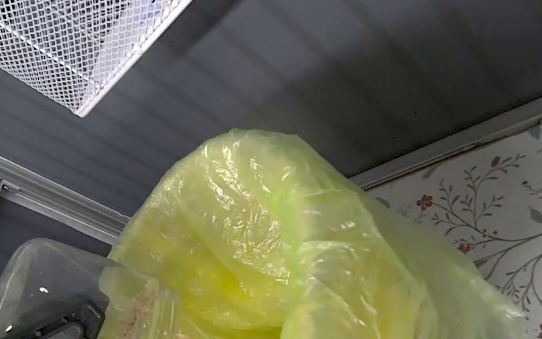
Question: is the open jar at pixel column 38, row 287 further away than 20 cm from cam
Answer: yes

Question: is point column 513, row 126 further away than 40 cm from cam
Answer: yes

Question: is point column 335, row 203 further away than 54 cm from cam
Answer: no

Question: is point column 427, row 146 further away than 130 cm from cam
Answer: no

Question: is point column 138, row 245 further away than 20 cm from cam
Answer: yes

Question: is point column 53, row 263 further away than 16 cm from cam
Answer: yes

